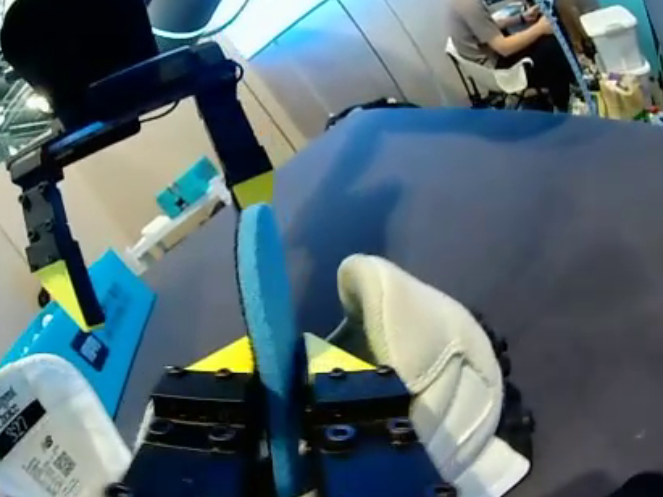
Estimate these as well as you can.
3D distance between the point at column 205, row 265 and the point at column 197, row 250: 126 mm
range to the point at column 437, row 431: 90 mm
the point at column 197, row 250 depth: 718 mm
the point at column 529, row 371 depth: 156 mm
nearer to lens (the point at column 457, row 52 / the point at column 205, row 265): the point at column 205, row 265
